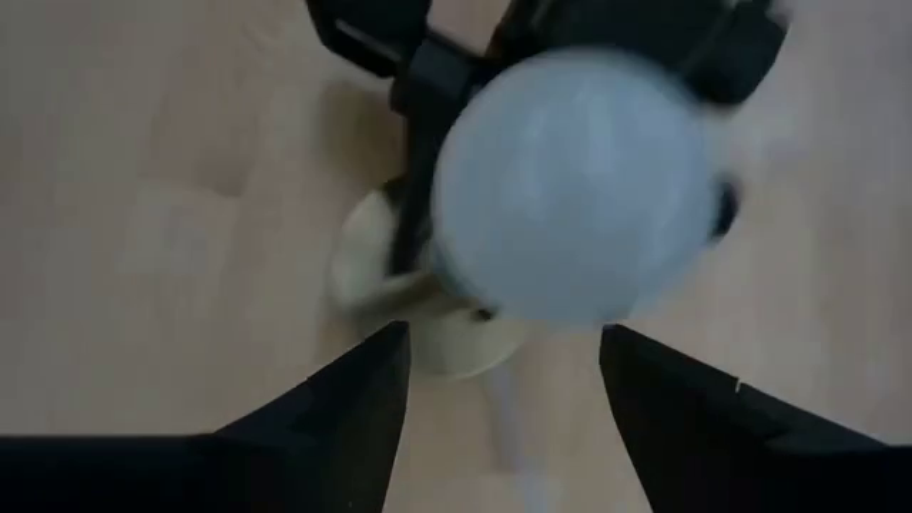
Operator: Checking: how far is the white globe from my camera right now?
(A) 0.009 m
(B) 0.044 m
(C) 0.020 m
(D) 0.096 m
Robot: D
Operator: What's the actual width across the white globe?
(A) 0.028 m
(B) 0.290 m
(C) 0.134 m
(D) 0.062 m
Robot: D
